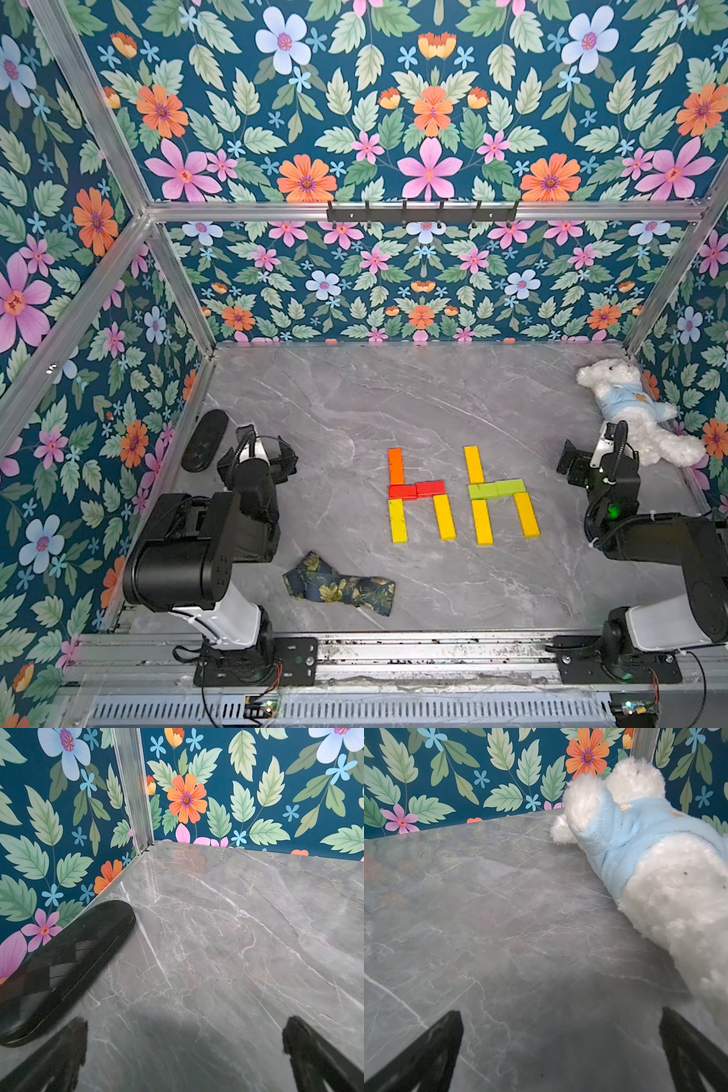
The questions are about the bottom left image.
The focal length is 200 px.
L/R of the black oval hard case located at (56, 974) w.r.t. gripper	left
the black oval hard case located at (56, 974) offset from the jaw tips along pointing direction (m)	0.074
